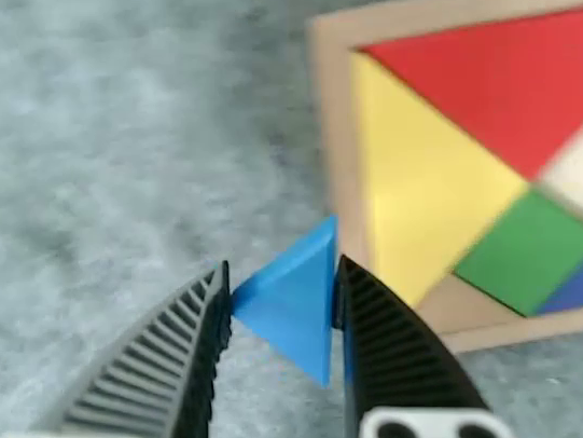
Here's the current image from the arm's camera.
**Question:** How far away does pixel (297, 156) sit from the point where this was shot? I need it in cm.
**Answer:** 15.1

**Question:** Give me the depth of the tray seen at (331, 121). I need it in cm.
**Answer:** 13.3

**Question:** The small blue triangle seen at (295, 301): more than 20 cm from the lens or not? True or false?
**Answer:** false

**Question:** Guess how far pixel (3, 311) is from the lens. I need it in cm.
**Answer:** 18.2

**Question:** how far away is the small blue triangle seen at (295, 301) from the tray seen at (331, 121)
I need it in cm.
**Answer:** 4.9

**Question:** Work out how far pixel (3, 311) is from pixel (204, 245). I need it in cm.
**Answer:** 8.4

